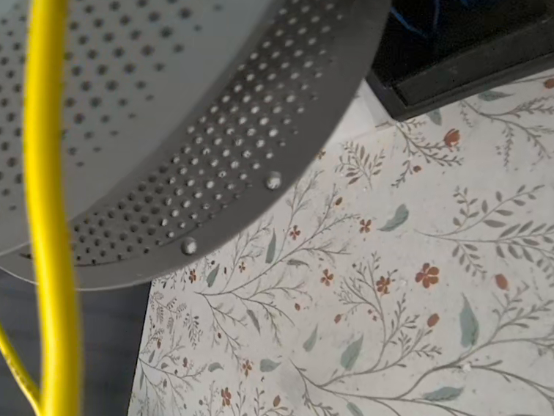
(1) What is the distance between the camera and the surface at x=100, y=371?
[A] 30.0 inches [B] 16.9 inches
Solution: [A]
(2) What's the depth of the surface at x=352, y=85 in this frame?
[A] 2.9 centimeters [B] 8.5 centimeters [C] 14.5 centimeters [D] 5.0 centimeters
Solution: [C]
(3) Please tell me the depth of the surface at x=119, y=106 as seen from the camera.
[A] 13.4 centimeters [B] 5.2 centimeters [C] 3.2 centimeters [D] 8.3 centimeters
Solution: [D]
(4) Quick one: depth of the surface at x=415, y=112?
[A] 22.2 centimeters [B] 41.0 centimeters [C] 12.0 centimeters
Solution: [B]
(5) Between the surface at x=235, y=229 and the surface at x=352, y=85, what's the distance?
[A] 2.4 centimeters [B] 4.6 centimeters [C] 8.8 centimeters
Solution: [B]
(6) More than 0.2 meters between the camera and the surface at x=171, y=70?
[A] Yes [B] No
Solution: [B]
